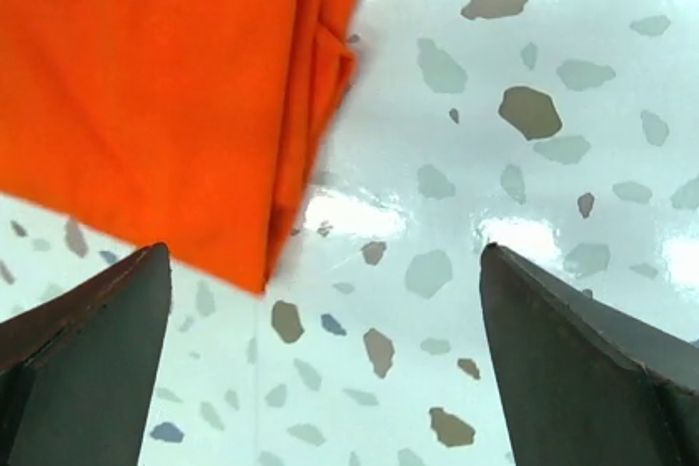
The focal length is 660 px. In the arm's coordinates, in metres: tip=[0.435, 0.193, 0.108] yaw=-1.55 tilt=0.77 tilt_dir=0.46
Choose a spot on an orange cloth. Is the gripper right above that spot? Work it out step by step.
Orange cloth: pixel (107, 37)
Going straight down, the gripper lands at: (426, 183)
Error right in the image ≈ -0.113 m
Error up in the image ≈ 0.051 m
Image right, in the arm's axes = (cos(yaw), sin(yaw)) = (cos(-1.55), sin(-1.55)) = (0.021, -1.000)
Image up, in the arm's axes = (-sin(yaw), cos(yaw)) = (1.000, 0.021)
Move = error right * image right + error up * image up = -0.113 * (0.021, -1.000) + 0.051 * (1.000, 0.021) = (0.049, 0.114) m
Goal = tip + move = (0.435, 0.193) + (0.049, 0.114) = (0.484, 0.307) m
Length of the move = sqrt(0.049^2 + 0.114^2) = 0.124 m
Lined up (within 0.02 m)? 0.124 >= 0.02, so no
